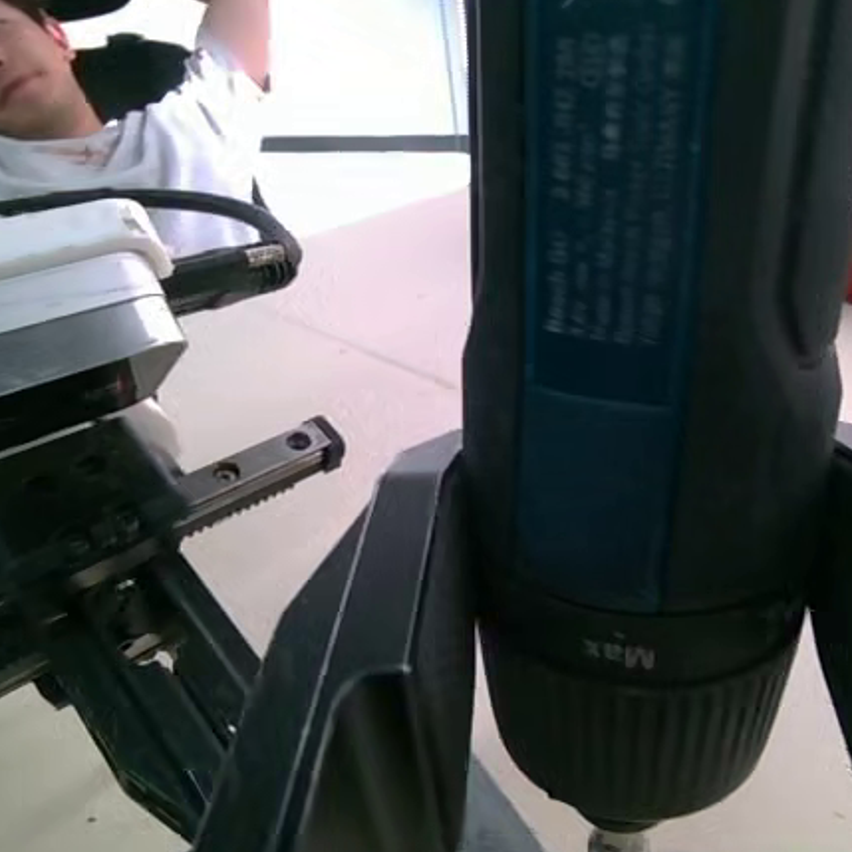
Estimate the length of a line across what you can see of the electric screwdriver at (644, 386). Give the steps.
True size ≈ 3.5 cm
Edges: (465, 383), (839, 390)
Size in the image = √((839 − 465)² + (390 − 383)²) = 374 px
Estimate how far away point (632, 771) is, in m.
0.085
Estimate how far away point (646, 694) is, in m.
0.078
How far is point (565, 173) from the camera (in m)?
0.062
